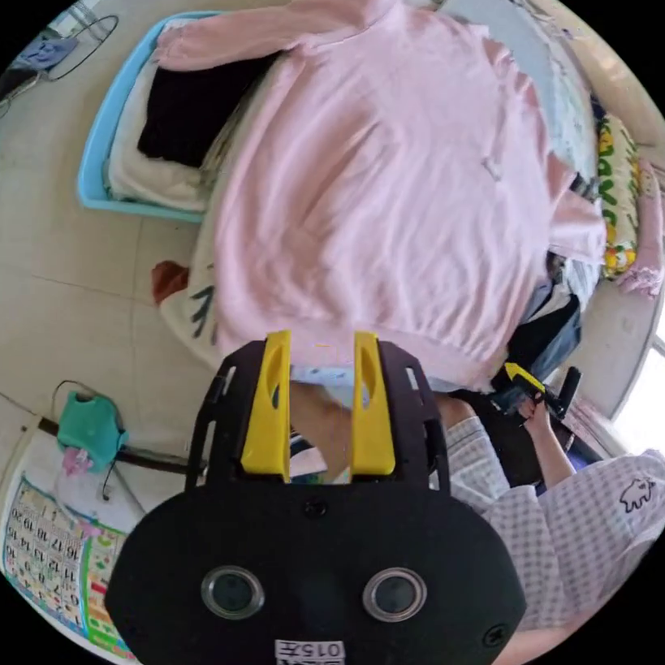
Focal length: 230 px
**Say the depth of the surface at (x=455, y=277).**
Approximately 0.29 m.

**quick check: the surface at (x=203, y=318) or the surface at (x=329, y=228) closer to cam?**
The surface at (x=329, y=228).

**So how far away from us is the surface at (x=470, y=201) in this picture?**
Approximately 0.25 m.

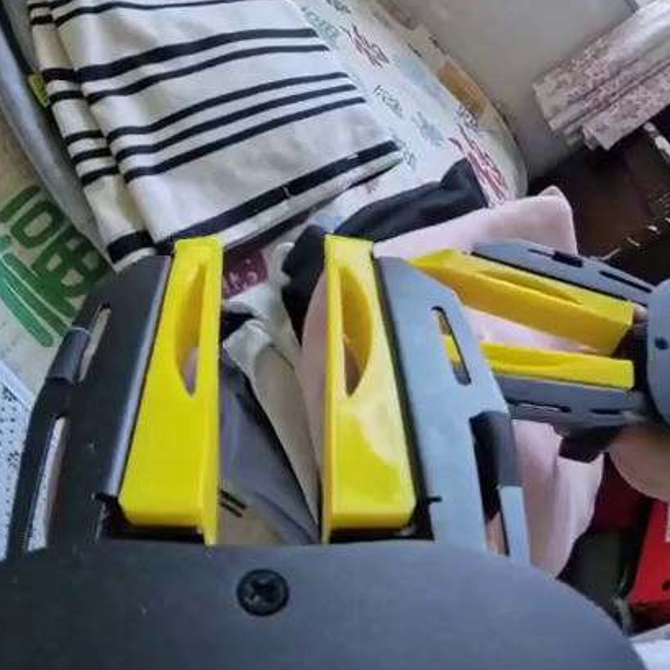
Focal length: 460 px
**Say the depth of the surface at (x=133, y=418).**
Approximately 0.07 m.

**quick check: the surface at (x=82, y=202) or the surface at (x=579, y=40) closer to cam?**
The surface at (x=82, y=202).

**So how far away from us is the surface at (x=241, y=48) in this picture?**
Approximately 0.30 m.

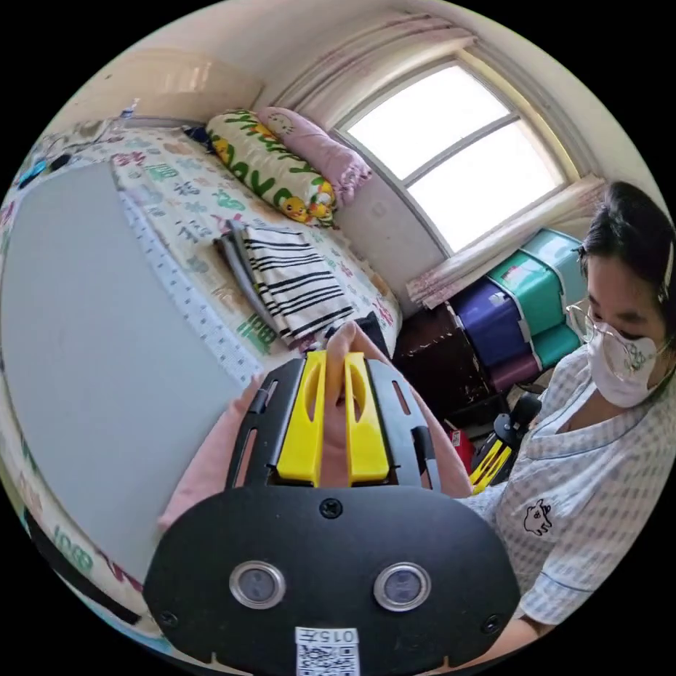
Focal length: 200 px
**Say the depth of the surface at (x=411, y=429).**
Approximately 0.07 m.

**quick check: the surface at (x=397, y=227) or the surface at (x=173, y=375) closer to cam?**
The surface at (x=173, y=375).

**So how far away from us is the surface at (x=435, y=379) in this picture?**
Approximately 1.11 m.

